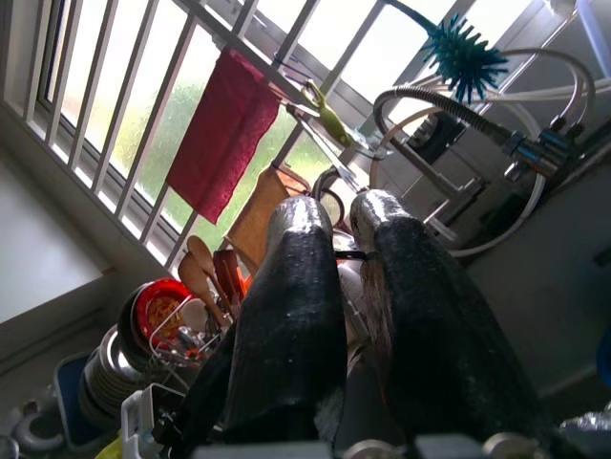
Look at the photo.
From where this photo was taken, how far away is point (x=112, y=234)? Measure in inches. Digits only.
39.7
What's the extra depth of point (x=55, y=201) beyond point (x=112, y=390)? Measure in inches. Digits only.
8.6
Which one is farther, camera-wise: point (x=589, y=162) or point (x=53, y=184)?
point (x=53, y=184)
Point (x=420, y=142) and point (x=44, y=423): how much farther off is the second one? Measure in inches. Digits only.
13.0
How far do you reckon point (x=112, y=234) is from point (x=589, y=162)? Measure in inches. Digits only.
40.7
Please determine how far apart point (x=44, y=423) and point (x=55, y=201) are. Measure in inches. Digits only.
23.1
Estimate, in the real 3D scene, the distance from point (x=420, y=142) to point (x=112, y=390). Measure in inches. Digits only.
33.8
